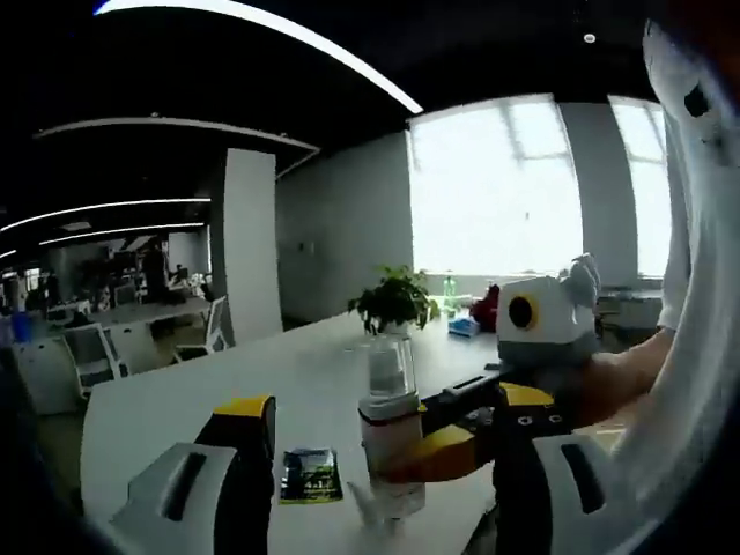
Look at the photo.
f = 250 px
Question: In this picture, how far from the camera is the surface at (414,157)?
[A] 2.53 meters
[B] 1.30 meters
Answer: [A]

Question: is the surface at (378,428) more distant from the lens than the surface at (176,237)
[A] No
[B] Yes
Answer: [A]

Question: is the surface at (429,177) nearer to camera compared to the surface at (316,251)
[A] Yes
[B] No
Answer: [A]

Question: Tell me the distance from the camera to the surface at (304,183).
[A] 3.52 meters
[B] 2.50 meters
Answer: [A]

